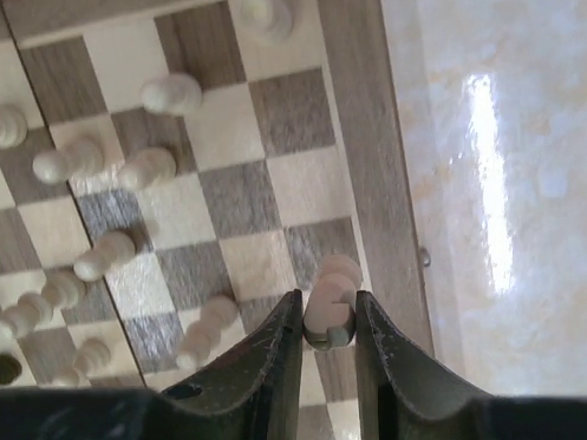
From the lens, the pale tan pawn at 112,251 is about 19.3 cm away.
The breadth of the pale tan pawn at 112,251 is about 1.3 cm.
